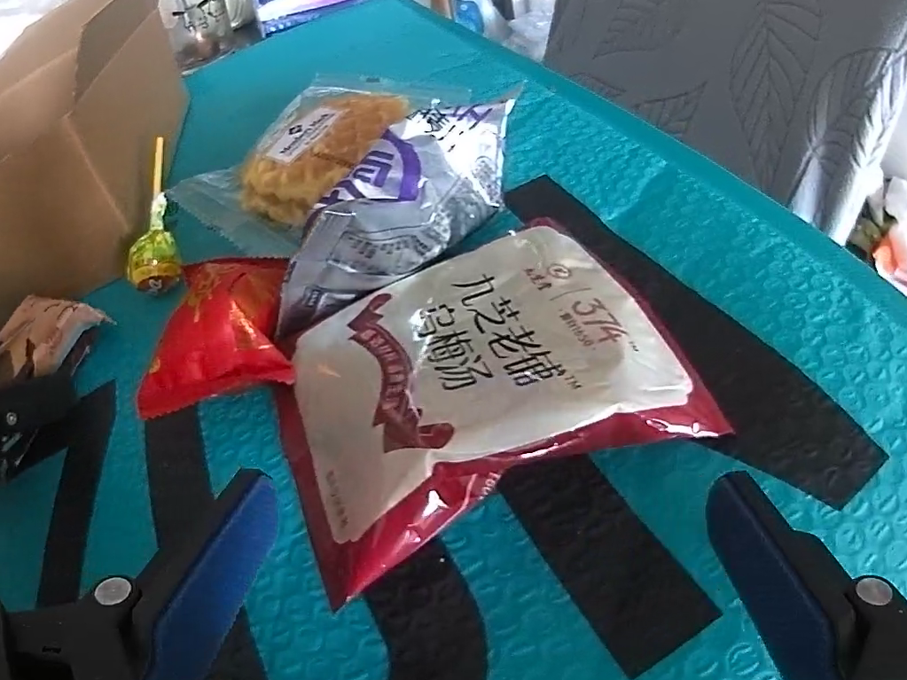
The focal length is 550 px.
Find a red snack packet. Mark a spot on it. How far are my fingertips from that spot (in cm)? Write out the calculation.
Where the fingertips would meet: at (498, 466), depth ≈ 12.9 cm
Red snack packet: at (512, 353), depth ≈ 13.6 cm
Forward = object depth − fingertip depth = 13.6 − 12.9 = 0.7 cm
Right of the fingertips ≈ 0.4 cm
Down from the fingertips ≈ -2.7 cm
Distance = √(forward² + right² + down²) = √(0.7² + 0.4² + (-2.7)²) = 2.8 cm
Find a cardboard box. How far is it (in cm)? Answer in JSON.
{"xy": [35, 197], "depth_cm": 17.5}
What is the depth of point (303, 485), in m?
0.13
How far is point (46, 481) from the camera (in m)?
0.15
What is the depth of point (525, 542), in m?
0.12
